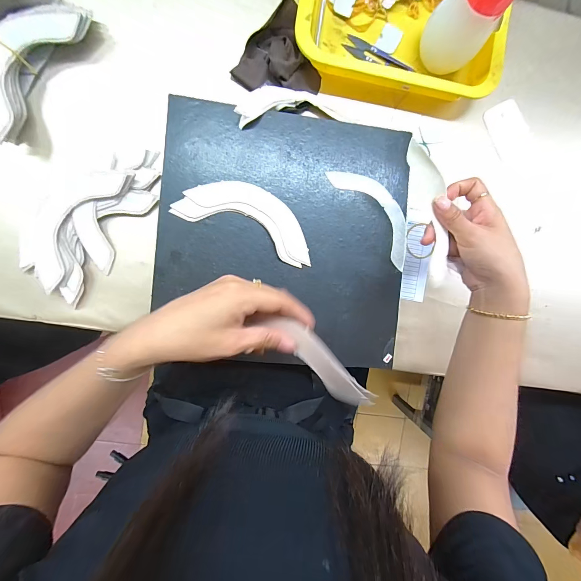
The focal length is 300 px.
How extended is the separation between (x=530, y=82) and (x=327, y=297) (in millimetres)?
412

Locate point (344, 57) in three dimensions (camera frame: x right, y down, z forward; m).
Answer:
(0.069, -0.296, 0.375)

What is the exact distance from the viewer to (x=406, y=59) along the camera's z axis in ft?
1.279

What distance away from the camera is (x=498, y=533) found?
0.238 m

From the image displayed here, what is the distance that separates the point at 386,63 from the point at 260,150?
7.97 inches

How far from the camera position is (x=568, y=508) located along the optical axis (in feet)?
1.736

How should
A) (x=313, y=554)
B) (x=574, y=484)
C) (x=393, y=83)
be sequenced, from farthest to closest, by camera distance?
(x=574, y=484) → (x=393, y=83) → (x=313, y=554)

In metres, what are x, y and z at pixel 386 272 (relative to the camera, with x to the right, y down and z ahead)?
(0.124, -0.023, 0.380)

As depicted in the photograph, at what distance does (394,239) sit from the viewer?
37.7cm

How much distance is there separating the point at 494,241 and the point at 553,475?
1.803ft

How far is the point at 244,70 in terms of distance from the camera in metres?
0.359

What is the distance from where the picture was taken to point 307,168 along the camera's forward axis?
14.26 inches

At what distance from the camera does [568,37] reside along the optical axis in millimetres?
408

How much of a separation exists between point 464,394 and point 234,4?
53.6 centimetres

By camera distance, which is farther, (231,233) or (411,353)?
(411,353)

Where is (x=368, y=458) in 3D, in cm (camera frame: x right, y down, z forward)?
(30.8, 66.1, 116.2)

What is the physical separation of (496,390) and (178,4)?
575mm

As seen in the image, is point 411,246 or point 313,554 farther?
point 411,246

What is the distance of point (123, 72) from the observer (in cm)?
36.0

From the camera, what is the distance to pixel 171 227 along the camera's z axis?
0.350 m

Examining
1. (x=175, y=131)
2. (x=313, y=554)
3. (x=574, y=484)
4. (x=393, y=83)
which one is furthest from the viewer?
(x=574, y=484)

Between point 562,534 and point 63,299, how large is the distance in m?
0.907

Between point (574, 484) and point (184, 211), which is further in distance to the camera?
point (574, 484)
